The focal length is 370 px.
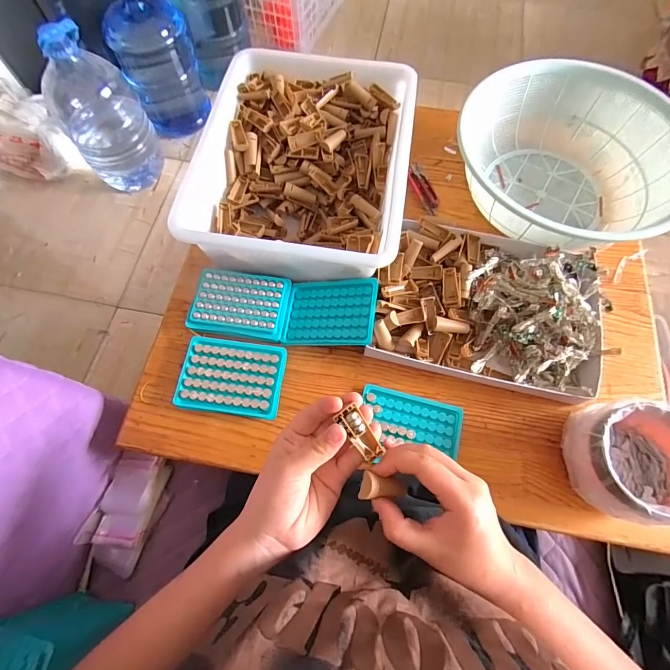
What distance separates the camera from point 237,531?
11.85 inches

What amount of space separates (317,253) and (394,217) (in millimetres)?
107

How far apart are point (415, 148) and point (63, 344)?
109.1 cm

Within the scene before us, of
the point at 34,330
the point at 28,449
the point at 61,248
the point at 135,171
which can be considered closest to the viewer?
the point at 28,449

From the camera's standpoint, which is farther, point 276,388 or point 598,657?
point 276,388

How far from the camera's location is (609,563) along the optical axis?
0.511 m

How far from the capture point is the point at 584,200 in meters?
0.615

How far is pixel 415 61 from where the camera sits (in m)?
1.520

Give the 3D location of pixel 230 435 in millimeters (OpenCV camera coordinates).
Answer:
(-133, 128, 472)

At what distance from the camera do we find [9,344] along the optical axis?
110.2 cm

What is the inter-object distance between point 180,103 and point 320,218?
1117 millimetres

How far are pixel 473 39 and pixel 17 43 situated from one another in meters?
1.710

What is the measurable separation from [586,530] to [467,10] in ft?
7.002

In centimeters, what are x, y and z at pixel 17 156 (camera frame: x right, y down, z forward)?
(-106.6, -59.7, 124.8)

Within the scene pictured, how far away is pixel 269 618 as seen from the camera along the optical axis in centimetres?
22.5

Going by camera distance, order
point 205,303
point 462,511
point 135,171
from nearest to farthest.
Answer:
1. point 462,511
2. point 205,303
3. point 135,171

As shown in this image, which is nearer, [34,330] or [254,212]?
[254,212]

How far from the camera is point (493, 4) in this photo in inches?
66.46

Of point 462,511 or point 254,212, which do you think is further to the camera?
point 254,212

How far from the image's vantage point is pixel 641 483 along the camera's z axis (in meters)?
0.428

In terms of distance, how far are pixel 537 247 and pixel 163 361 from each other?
55.9 cm

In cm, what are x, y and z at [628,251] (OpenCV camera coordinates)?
(46.1, -13.1, 58.5)

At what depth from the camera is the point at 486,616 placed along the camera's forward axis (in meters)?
0.240
